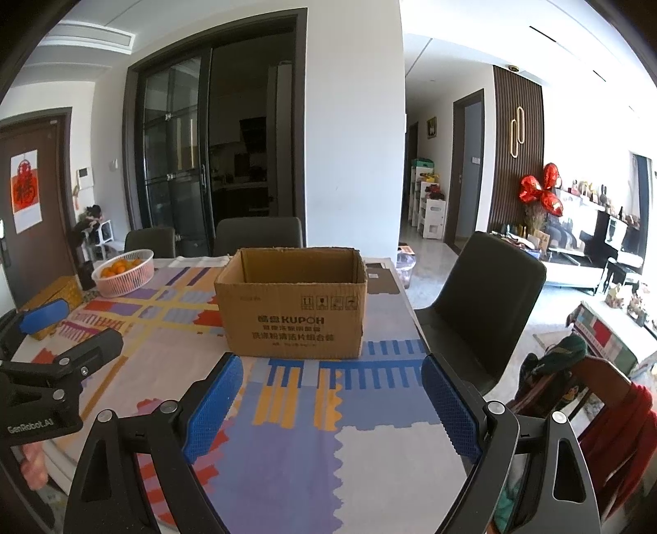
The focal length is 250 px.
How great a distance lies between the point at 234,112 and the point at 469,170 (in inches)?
118.33

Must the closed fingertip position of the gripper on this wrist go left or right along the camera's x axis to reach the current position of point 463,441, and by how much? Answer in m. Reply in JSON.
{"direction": "right", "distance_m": 0.045}

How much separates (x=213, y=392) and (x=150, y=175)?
226.5 cm

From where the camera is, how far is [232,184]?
120.69 inches

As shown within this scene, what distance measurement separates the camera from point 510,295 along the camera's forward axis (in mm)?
595

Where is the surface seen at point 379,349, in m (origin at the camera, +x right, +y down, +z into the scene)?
(0.087, 0.122, 0.449)

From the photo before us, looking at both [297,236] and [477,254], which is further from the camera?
[297,236]

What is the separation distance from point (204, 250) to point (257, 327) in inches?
69.36

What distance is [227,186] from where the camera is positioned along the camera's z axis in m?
3.08

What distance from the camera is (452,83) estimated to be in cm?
227.4

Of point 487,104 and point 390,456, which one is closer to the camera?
point 390,456

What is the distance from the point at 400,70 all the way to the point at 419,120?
3604 mm

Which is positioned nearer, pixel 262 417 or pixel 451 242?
pixel 262 417

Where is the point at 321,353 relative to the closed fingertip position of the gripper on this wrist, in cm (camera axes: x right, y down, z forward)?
(-1.9, 8.3, 28.7)

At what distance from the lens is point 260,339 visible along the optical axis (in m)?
0.40

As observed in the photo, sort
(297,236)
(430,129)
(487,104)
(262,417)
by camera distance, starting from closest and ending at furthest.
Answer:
(262,417) → (297,236) → (487,104) → (430,129)

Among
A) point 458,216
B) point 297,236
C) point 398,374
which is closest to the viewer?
point 398,374

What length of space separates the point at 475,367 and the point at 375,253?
1084mm

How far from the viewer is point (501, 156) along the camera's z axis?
1831mm

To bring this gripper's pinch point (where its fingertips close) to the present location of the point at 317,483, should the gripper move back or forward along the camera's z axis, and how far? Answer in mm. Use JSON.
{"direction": "forward", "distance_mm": 99}

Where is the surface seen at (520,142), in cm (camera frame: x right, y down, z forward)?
(182.1, -136.1, 165.8)

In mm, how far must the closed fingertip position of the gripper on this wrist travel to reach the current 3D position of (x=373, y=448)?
233

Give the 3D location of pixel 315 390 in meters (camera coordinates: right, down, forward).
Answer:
(-0.026, 0.166, 0.364)

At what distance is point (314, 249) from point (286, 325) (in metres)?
0.17

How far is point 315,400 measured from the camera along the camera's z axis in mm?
348

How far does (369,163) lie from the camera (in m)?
1.38

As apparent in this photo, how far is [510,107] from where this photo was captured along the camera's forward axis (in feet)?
5.11
